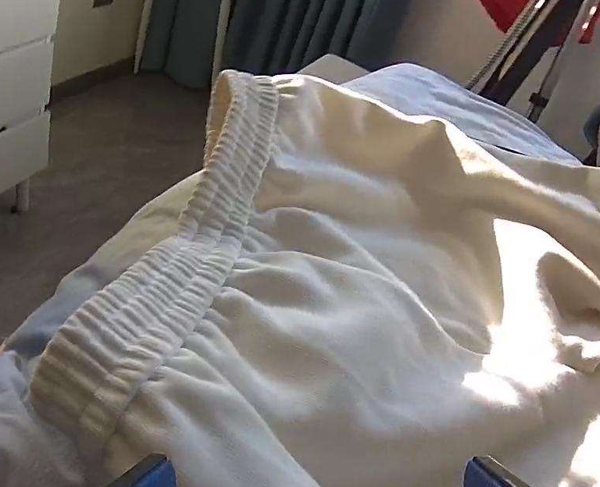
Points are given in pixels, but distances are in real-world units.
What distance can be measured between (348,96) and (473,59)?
4.713 feet

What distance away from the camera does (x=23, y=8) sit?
103.0 centimetres

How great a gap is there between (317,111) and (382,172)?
67mm

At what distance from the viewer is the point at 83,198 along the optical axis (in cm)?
140.7

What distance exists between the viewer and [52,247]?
1254 mm

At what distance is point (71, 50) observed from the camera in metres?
1.753

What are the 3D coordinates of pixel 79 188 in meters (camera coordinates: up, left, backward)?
(0.152, 0.563, -1.428)

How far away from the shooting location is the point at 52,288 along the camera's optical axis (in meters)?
1.170

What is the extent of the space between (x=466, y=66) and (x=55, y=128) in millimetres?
1247

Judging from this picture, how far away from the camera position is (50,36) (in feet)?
3.768

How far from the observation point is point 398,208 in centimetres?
42.4

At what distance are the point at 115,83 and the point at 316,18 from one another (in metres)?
0.698

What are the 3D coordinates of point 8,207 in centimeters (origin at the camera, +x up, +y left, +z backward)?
(10.5, 70.5, -129.9)

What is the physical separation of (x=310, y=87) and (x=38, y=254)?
3.280 ft

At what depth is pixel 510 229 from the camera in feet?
1.444

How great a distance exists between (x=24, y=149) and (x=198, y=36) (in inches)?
33.69

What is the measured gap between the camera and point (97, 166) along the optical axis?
151.8 cm

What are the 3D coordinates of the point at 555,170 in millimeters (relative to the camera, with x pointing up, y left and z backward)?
(76, -244, -527)
